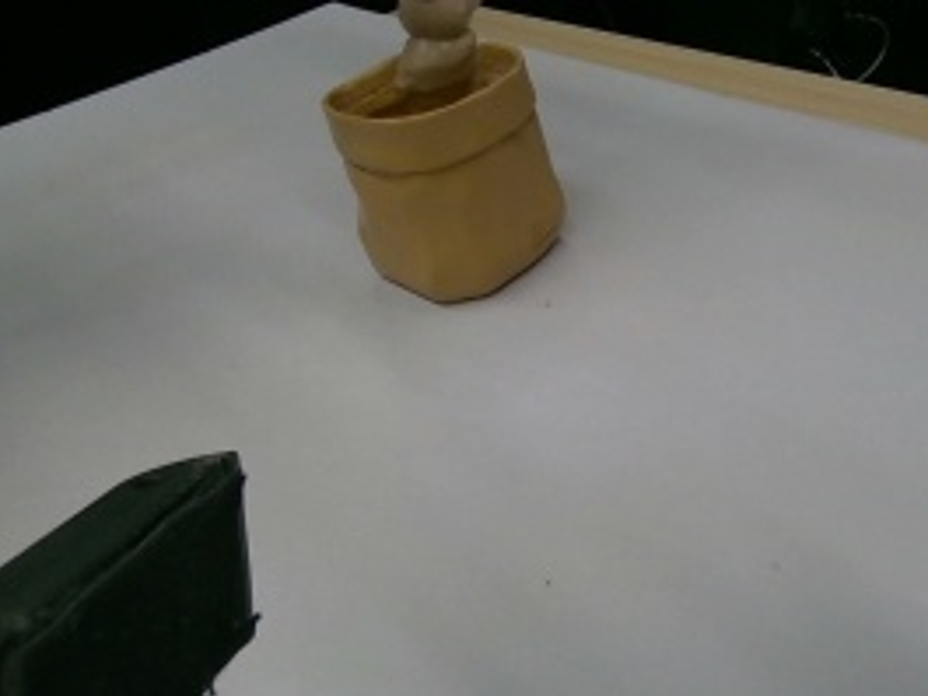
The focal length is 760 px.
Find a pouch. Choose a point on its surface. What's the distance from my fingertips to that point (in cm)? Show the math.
Where the fingertips would meet: pixel (601, 463), depth ≈ 11.2 cm
Pouch: pixel (446, 166), depth ≈ 26.6 cm
Ahead = object depth − fingertip depth = 26.6 − 11.2 = 15.4 cm
Right of the fingertips ≈ -4.2 cm
Down from the fingertips ≈ -9.5 cm
Straight-line distance = √(ahead² + right² + down²) = √(15.4² + (-4.2)² + (-9.5)²) = 18.6 cm
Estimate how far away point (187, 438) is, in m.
0.269
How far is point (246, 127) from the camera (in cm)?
47.4
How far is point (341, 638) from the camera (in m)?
0.203
